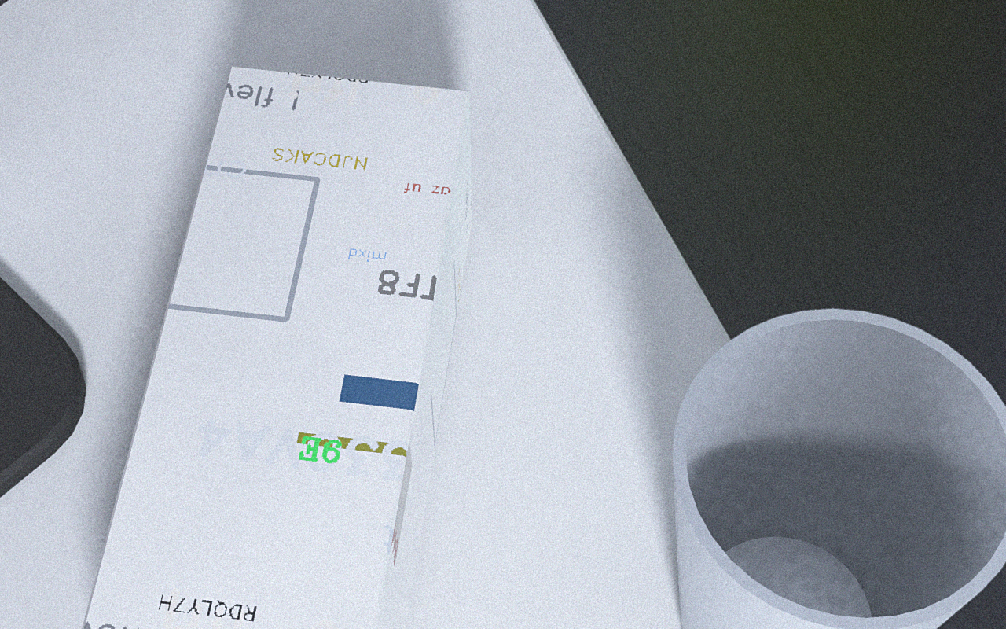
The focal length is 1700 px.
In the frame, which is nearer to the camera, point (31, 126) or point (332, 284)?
point (332, 284)

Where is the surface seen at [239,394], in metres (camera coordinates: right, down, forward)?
(-0.069, 0.021, 0.443)

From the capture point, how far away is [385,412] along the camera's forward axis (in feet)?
1.445

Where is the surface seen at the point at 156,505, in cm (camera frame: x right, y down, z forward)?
(-8.7, 4.8, 42.7)

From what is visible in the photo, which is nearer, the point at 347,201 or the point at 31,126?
the point at 347,201

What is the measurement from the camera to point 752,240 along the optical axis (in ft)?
4.276

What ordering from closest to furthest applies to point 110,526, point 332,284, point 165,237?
1. point 110,526
2. point 332,284
3. point 165,237

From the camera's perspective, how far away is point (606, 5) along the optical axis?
142.0 cm

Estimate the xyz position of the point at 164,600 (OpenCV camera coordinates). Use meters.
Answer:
(-0.083, 0.070, 0.415)

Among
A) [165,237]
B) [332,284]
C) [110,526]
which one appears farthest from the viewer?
[165,237]

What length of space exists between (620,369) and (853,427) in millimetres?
101

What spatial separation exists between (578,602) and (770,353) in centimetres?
11.2

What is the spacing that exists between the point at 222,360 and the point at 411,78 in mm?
170

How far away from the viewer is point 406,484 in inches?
17.45

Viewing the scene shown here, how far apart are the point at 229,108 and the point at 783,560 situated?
207 millimetres

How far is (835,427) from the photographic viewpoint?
1.463ft

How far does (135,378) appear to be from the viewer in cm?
52.5

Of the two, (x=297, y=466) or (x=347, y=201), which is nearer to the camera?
(x=297, y=466)

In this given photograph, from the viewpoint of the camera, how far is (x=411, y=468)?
0.451 m

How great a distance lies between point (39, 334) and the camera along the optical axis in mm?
521

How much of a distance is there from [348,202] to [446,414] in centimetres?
8.1

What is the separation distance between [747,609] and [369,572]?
94mm

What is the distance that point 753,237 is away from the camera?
4.282 ft
